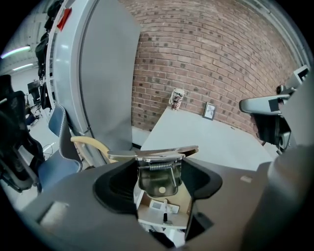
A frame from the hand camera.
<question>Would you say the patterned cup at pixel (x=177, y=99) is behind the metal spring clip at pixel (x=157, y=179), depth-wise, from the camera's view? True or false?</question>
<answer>True</answer>
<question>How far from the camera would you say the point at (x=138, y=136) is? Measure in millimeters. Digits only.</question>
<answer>1024</answer>
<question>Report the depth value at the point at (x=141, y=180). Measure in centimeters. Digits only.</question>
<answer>7.6</answer>
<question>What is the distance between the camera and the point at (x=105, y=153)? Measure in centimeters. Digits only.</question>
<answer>26.2</answer>
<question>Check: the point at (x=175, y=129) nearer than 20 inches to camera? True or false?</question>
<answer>True</answer>
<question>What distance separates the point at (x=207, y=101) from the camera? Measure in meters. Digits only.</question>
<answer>0.614</answer>
